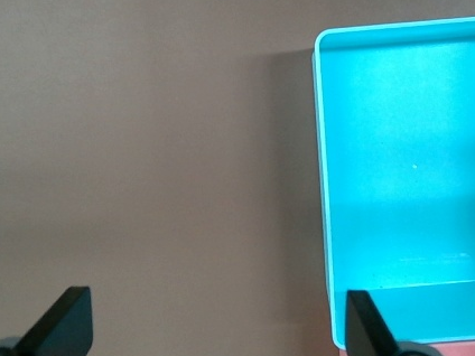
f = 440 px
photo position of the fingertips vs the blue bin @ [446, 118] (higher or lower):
Lower.
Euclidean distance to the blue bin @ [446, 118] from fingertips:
42.5 centimetres.
